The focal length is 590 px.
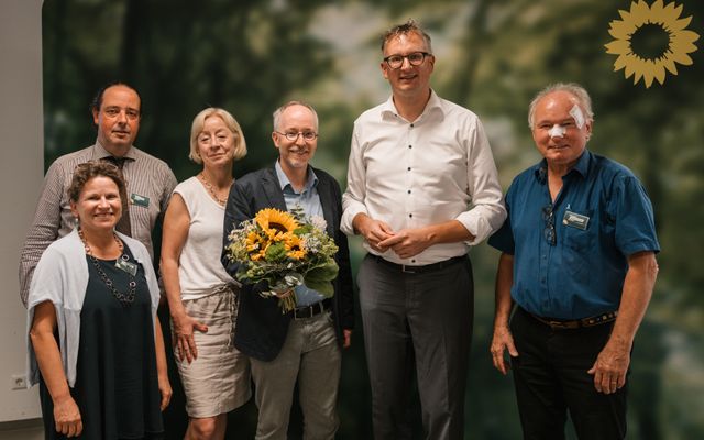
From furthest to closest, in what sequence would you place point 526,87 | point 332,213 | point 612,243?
point 526,87 → point 332,213 → point 612,243

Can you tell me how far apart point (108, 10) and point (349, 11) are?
5.55 feet

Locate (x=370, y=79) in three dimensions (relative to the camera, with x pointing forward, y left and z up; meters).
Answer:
(3.97, -0.12, 0.94)

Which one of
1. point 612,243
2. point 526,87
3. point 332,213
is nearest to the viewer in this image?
point 612,243

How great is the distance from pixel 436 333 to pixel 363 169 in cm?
92

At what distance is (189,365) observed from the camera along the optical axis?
3.27 meters

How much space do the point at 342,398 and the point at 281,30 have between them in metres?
2.57

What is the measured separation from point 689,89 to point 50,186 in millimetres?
3668

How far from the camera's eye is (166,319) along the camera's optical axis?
4.07m

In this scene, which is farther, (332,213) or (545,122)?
(332,213)

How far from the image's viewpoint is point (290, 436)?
4.12 meters

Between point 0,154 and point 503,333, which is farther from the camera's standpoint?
point 0,154

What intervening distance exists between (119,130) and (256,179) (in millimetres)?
931

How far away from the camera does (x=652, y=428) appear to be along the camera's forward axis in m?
3.55

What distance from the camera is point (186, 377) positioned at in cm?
328

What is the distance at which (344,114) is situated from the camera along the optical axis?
13.2ft

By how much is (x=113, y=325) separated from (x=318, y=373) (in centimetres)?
108

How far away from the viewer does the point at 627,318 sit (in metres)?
2.42

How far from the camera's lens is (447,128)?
294 cm

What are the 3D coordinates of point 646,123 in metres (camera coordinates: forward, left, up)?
(3.52, -1.75, 0.57)

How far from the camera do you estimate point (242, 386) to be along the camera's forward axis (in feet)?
11.1

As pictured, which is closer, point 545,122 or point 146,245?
point 545,122

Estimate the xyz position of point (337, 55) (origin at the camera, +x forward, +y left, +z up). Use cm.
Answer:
(400, 10, 112)
